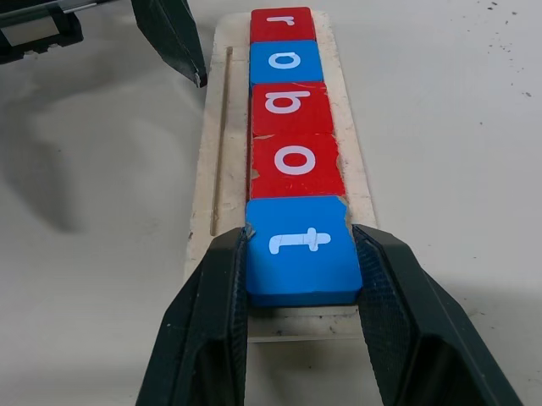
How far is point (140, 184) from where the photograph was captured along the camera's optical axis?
0.452 feet

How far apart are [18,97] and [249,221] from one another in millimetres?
153

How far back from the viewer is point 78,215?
0.130 m

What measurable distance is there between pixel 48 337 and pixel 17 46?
0.356 feet

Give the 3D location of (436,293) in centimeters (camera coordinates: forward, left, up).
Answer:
(6.6, -3.3, -1.8)

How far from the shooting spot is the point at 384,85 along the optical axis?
0.540 ft

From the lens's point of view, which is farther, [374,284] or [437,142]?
[437,142]

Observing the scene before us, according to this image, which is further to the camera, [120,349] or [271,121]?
[271,121]

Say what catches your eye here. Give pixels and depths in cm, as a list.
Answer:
- wooden tray (212, 181): 12.2 cm

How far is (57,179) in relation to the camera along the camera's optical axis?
14.1 centimetres

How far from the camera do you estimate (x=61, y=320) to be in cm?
10.8

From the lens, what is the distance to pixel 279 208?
10.0 cm

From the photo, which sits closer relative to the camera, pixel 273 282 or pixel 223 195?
pixel 273 282

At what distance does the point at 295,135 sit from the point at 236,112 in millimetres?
33

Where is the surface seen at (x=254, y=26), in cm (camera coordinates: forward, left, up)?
(16.8, 0.7, 8.9)

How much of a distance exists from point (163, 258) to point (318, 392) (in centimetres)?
6.6

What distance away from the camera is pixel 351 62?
176mm

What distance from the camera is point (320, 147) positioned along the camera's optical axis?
120 mm
